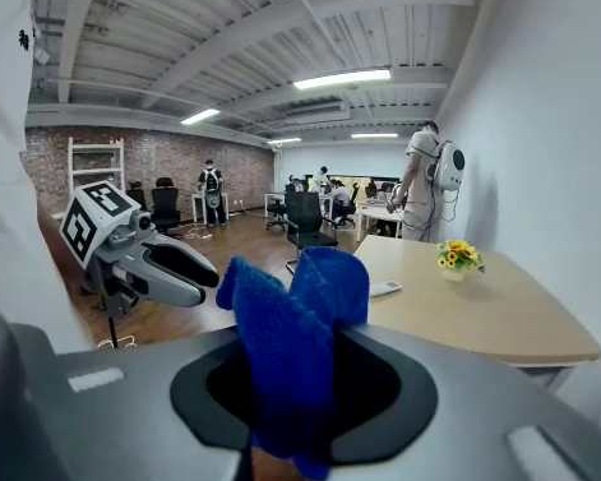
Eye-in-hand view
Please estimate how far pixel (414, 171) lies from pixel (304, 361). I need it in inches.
70.9
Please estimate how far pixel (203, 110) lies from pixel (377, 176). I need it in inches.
167.8
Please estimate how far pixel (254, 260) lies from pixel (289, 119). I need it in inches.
118.8
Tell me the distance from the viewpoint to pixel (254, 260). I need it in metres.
2.661
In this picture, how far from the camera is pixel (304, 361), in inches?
3.1
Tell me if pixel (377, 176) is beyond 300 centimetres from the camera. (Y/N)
Y.
